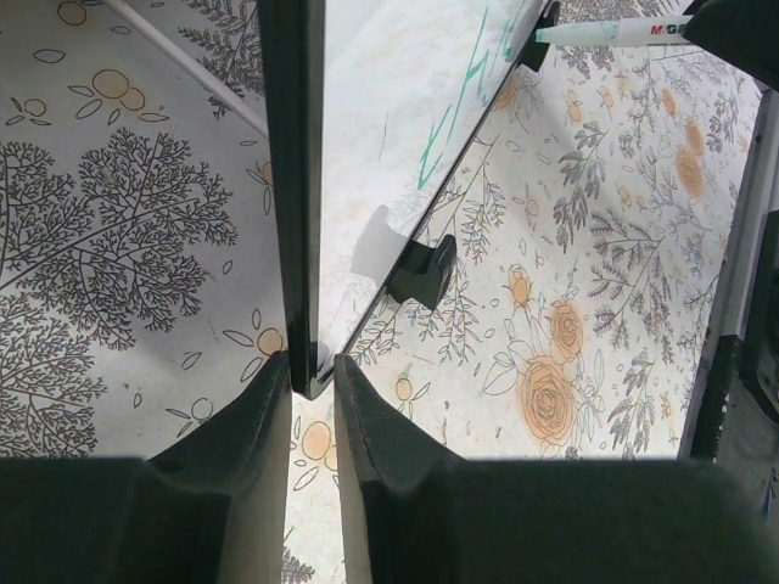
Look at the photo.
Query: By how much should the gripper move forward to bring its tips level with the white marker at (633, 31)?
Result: 11.9 cm
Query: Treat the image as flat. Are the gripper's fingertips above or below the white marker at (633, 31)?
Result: Below
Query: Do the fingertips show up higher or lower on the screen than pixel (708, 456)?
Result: Higher
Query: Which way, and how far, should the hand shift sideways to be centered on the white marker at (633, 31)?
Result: Right: 11.8 cm
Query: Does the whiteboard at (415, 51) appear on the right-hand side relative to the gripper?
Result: Yep
